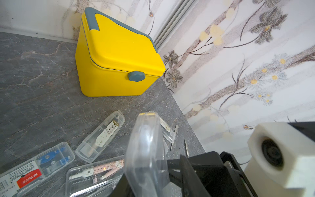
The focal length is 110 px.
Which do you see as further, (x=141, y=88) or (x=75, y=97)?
(x=141, y=88)

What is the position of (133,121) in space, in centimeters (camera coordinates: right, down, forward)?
(-8.7, 7.2, 35.6)

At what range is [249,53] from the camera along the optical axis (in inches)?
17.14

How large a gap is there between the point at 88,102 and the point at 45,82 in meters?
0.09

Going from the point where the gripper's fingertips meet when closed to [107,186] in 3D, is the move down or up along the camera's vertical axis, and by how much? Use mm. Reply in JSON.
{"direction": "down", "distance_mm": 128}

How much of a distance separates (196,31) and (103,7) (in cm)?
39.6

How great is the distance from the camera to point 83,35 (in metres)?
0.25

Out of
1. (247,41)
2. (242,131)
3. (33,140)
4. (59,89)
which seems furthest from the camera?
(242,131)

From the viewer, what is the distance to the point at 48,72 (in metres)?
0.26

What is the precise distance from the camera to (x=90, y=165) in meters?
0.23

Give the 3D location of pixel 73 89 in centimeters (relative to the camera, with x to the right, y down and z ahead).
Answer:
(-22.3, -1.9, 28.2)

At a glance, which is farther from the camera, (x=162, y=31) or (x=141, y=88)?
(x=162, y=31)

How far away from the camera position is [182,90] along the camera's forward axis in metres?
0.62

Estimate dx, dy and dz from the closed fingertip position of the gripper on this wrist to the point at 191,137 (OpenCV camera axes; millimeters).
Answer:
(145, 125, 425)

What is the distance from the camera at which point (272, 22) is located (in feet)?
1.27

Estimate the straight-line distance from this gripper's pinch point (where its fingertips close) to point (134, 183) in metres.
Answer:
0.04

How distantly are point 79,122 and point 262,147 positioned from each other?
32.0 centimetres

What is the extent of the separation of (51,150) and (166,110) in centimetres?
37.2

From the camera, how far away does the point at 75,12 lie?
12.95 inches

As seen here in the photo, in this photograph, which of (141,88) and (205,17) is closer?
(141,88)

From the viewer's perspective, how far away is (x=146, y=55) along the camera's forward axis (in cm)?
30.4

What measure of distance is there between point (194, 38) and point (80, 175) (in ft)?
2.02

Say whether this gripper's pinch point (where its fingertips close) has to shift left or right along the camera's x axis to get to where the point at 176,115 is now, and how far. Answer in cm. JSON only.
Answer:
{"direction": "right", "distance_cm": 7.7}

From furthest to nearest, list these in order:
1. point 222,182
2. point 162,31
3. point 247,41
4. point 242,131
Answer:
point 162,31, point 242,131, point 247,41, point 222,182

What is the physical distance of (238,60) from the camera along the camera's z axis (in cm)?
45.8

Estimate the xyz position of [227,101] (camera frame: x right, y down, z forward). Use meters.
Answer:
(0.307, 0.016, 0.509)

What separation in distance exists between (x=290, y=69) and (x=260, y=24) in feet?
0.60
